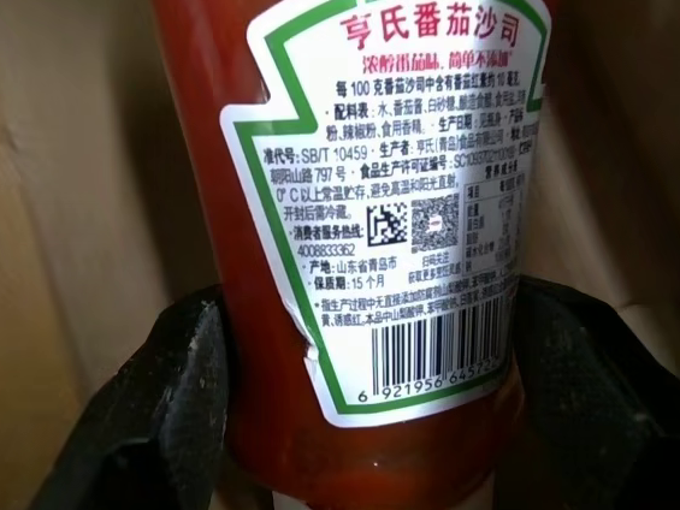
Input: What distance is the white label seen at (406, 202) from the camera at? Answer in a sentence.
Output: That's 64 millimetres.
Input: What distance is the point at (226, 54) from the camera at? Answer in a sentence.
Output: That's 61 millimetres.
Input: What distance is the point at (206, 486) from the camera at? Answer in a sentence.
Output: That's 69 millimetres.
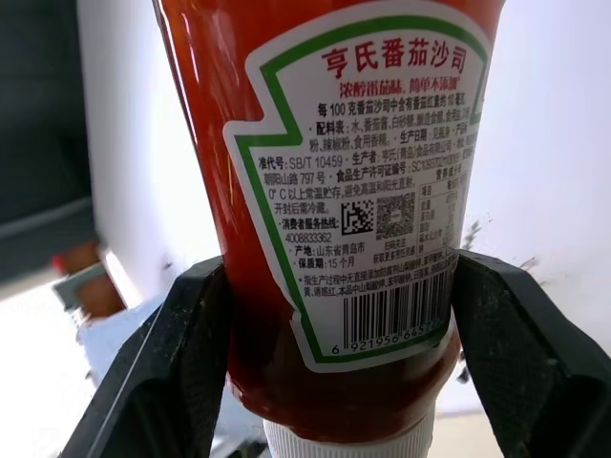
Input: What distance is the ketchup bottle seen at (325, 173) from the camera at? Answer in a sentence.
Output: That's 60 millimetres.
Input: What distance is the point at (356, 333) from the camera at? Answer in a sentence.
Output: That's 72 millimetres.
Input: What distance is the point at (429, 135) from the camera at? Answer in a sentence.
Output: That's 63 millimetres.
